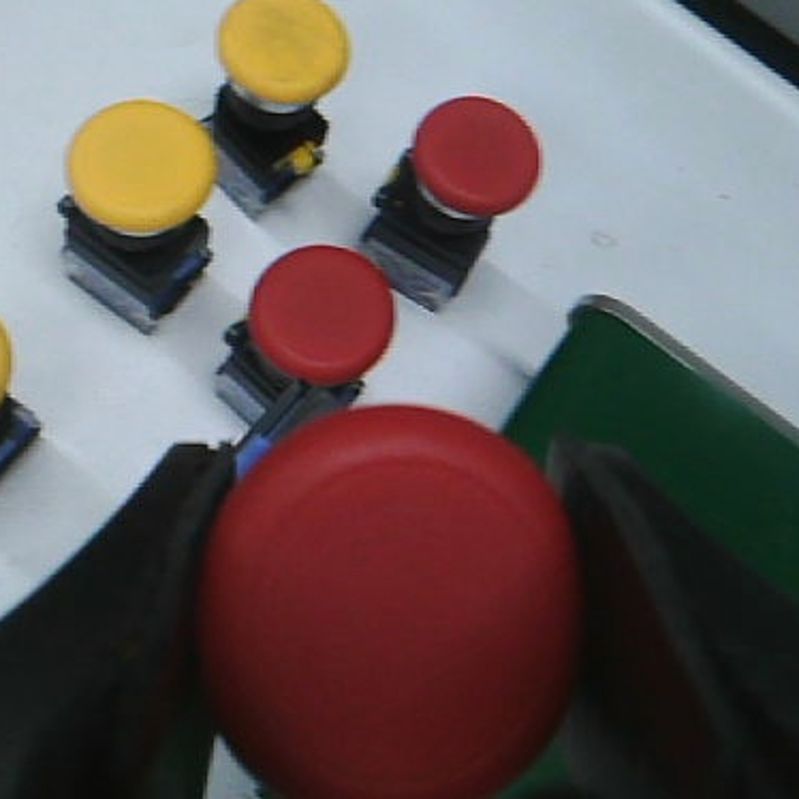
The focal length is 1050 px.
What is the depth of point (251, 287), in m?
0.34
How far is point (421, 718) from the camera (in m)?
0.10
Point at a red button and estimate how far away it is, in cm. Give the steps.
Location: (389, 599)
Opposite edges: (199, 616), (577, 616)
Span in pixels = 577 − 199 = 378 px
Physical span ≈ 3.7 cm
Depth = focal length × physical span / span in pixels = 1050 × 3.7 / 378 = 10.3 cm
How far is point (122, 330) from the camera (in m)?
0.33
